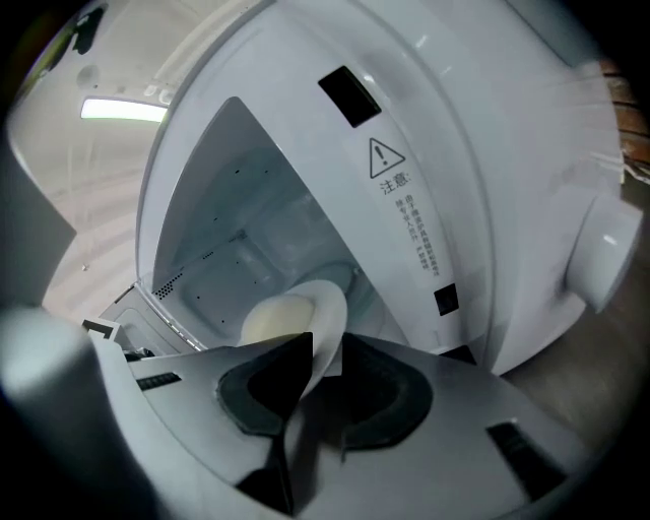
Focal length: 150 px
Input: Of the two, the spot at (329,242) and the spot at (362,252), which is closest to the camera? Tell me briefly.
Output: The spot at (362,252) is nearer the lens.
Input: Of the two, the spot at (212,318) and the warning triangle seen at (384,155), which is closest to the camera? Tell me briefly.
Output: The warning triangle seen at (384,155) is nearer the lens.
Input: Of the two, the spot at (325,273) and the spot at (254,183), which is closest to the camera? Tell me briefly.
Output: The spot at (254,183) is nearer the lens.
Input: Of the two, the spot at (363,314) and the spot at (359,150), which is closest to the camera? Tell me briefly.
Output: The spot at (359,150) is nearer the lens.
Input: Q: distance between the spot at (363,314) and the warning triangle seen at (384,155)? Tell me briefly.
Output: Roughly 14.2 cm in a straight line.
